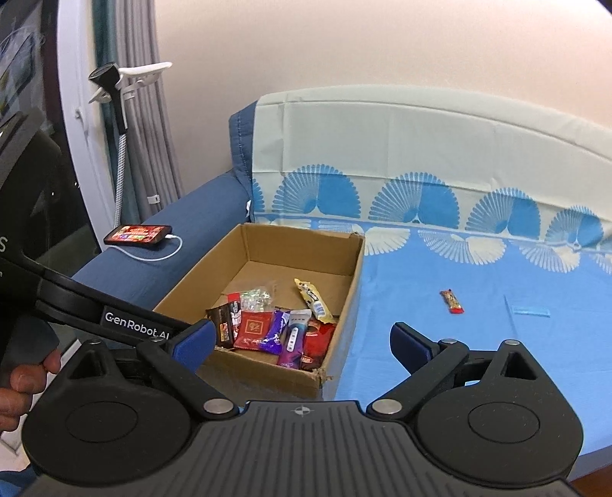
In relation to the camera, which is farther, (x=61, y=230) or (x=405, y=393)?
(x=61, y=230)

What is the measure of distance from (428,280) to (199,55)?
3.636ft

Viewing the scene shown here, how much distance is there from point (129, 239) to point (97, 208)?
755 millimetres

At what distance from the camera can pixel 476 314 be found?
0.497 meters

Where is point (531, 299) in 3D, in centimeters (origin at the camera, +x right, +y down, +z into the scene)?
(52.1, 9.9, 49.3)

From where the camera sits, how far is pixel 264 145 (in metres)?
0.807

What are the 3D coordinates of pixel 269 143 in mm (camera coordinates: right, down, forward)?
(-99, -331, 804)

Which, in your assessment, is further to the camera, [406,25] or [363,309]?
[406,25]

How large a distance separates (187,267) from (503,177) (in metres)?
0.861

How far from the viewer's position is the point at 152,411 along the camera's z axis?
0.164 ft

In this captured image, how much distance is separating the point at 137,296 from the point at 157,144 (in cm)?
82.3

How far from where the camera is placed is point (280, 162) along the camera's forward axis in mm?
819

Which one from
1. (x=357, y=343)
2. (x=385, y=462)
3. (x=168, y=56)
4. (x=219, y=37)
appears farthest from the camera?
(x=168, y=56)

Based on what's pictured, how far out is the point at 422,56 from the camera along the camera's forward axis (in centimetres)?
67.4

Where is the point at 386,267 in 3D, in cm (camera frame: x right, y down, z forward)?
(20.2, 2.8, 67.0)

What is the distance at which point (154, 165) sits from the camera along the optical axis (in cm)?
100.8

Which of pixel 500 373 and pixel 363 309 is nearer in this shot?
pixel 500 373

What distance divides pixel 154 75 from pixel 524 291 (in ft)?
3.842

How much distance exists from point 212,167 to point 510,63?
120.4 cm

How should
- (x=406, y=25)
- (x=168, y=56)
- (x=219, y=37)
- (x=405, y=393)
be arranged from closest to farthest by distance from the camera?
(x=405, y=393) < (x=406, y=25) < (x=219, y=37) < (x=168, y=56)

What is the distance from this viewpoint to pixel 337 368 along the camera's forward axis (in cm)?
37.2

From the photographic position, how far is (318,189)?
2.703 ft

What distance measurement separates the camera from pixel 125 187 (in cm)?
88.3
